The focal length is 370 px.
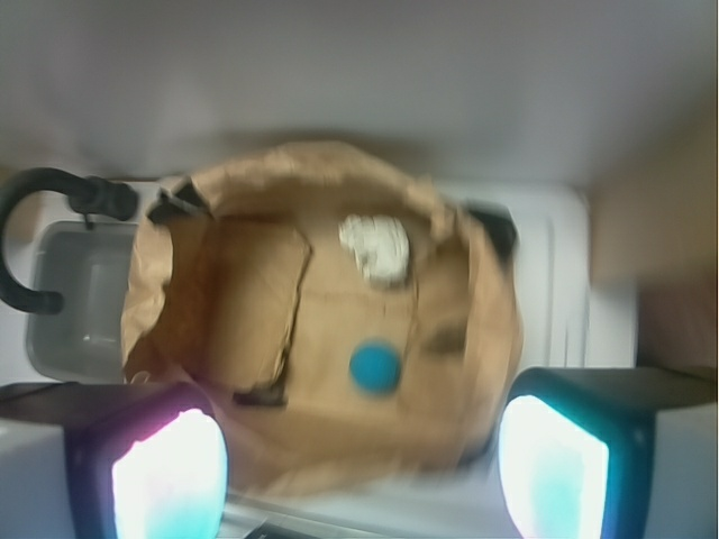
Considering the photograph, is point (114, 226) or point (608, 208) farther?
point (114, 226)

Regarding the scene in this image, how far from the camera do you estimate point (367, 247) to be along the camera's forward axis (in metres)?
0.289

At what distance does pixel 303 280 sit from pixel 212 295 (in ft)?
0.294

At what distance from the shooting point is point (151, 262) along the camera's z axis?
242 millimetres

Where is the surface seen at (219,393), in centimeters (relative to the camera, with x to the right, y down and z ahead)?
(-11.1, 10.7, 33.2)

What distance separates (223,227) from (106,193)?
12.8 cm

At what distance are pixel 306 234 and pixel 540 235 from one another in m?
0.199

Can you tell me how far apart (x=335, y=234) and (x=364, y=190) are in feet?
0.161

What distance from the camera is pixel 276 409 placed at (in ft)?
1.053

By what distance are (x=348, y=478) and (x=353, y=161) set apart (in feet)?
0.603

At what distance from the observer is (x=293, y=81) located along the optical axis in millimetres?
210

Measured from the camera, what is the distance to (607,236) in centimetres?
27.1

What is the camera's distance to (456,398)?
0.292 m

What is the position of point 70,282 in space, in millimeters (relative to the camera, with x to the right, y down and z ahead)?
(-305, 8, 400)

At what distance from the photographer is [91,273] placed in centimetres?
39.4

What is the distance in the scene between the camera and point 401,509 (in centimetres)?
29.8

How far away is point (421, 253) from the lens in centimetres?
30.9

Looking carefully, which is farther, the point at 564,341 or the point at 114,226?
the point at 114,226

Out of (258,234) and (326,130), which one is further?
(258,234)

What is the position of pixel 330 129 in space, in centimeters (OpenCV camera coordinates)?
(-0.8, -10.0, 25.3)

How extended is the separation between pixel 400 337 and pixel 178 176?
0.263 meters
